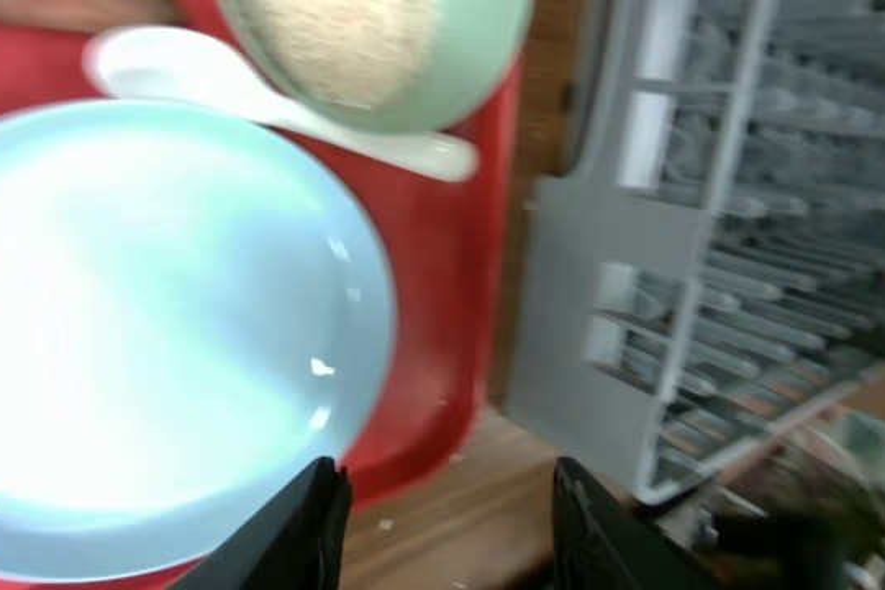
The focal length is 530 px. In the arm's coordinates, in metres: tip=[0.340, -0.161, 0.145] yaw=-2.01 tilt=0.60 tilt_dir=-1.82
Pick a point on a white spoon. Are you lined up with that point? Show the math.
White spoon: pixel (148, 63)
Spot straight below the gripper: (237, 270)
Offset right in the image ≈ -0.021 m
Offset up in the image ≈ 0.076 m
Image right, in the arm's axes = (cos(yaw), sin(yaw)) = (cos(-2.01), sin(-2.01)) = (-0.425, -0.905)
Image up, in the arm's axes = (-sin(yaw), cos(yaw)) = (0.905, -0.425)
Move = offset right * image right + offset up * image up = -0.021 * (-0.425, -0.905) + 0.076 * (0.905, -0.425) = (0.078, -0.013) m
Goal = tip + move = (0.340, -0.161) + (0.078, -0.013) = (0.418, -0.174) m
Distance to move = sqrt(0.078^2 + (-0.013)^2) = 0.079 m
Lined up (within 0.02 m)? 0.079 >= 0.02, so no
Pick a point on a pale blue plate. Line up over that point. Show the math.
Pale blue plate: pixel (159, 289)
Spot straight below the gripper: (237, 270)
Offset right in the image ≈ -0.029 m
Offset up in the image ≈ -0.002 m
Image right, in the arm's axes = (cos(yaw), sin(yaw)) = (cos(-2.01), sin(-2.01)) = (-0.425, -0.905)
Image up, in the arm's axes = (-sin(yaw), cos(yaw)) = (0.905, -0.425)
Move = offset right * image right + offset up * image up = -0.029 * (-0.425, -0.905) + (-0.002) * (0.905, -0.425) = (0.011, 0.027) m
Goal = tip + move = (0.340, -0.161) + (0.011, 0.027) = (0.351, -0.134) m
Distance to move = sqrt(0.011^2 + 0.027^2) = 0.029 m
Lined up already (within 0.02 m)? 0.029 >= 0.02, so no
